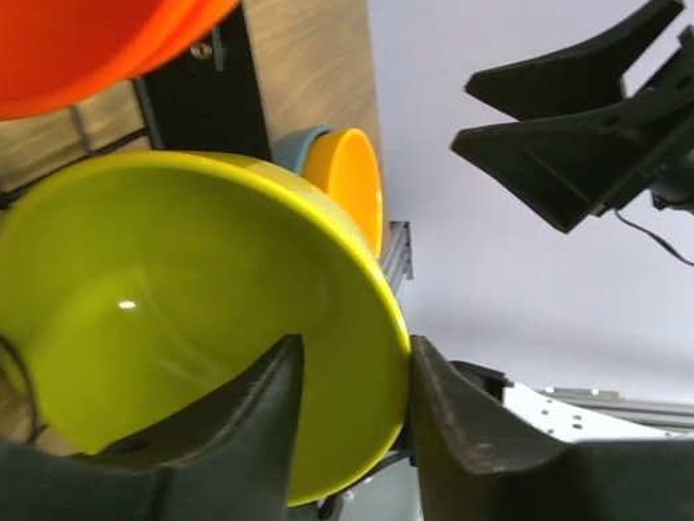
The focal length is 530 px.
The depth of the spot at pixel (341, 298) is 163 mm.
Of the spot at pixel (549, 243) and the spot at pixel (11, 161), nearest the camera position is the spot at pixel (11, 161).
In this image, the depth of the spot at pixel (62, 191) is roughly 121 mm.
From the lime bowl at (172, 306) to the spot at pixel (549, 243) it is 627 mm.
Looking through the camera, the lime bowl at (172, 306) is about 172 mm away.
